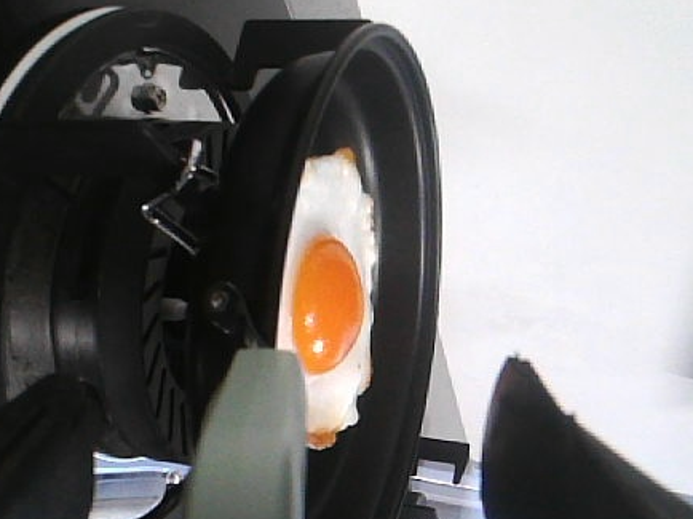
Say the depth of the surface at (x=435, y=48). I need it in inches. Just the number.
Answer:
20.2
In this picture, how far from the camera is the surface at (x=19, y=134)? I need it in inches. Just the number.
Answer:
6.2
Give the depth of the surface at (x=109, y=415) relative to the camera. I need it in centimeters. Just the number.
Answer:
21.4
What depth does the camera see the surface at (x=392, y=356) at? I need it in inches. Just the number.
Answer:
11.9
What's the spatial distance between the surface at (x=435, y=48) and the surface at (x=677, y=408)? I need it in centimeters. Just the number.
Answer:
58.7
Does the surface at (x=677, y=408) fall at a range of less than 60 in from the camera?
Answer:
Yes
